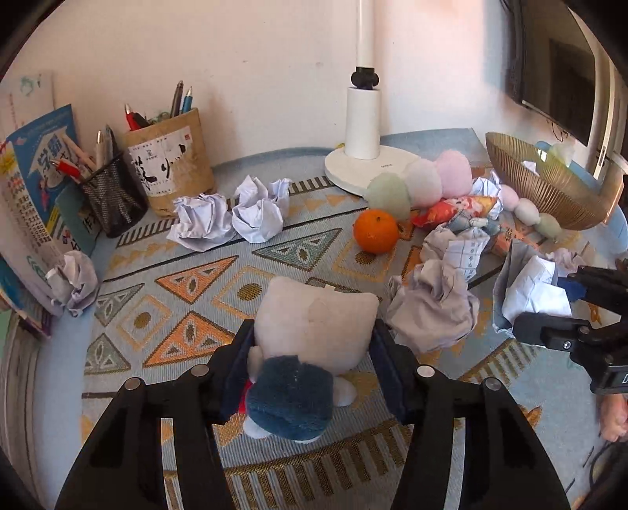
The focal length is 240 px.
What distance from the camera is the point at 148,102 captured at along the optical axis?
0.218 metres

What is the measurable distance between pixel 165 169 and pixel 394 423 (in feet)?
1.004

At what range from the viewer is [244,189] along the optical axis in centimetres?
21.5

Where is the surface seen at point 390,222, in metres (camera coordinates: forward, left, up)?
(0.191, -0.065, 0.033)

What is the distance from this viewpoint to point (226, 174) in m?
0.324

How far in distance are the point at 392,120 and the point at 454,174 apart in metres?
0.238

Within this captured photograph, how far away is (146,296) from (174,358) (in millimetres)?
75

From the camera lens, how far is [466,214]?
0.170 metres

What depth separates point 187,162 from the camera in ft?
0.755

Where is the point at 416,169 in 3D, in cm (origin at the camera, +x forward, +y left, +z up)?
(19.3, -9.6, 8.5)

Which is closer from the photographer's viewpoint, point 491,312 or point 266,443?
point 266,443

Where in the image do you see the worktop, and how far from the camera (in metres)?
(165,251), 0.223 metres

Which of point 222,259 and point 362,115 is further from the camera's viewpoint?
point 362,115

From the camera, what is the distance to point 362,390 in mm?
128

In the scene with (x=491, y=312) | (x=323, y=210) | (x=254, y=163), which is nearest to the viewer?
(x=491, y=312)

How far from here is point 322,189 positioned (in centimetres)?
28.4

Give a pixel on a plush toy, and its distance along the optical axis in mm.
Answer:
[310,334], 93 mm

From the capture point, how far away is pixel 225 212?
205mm

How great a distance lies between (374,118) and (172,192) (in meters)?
0.266
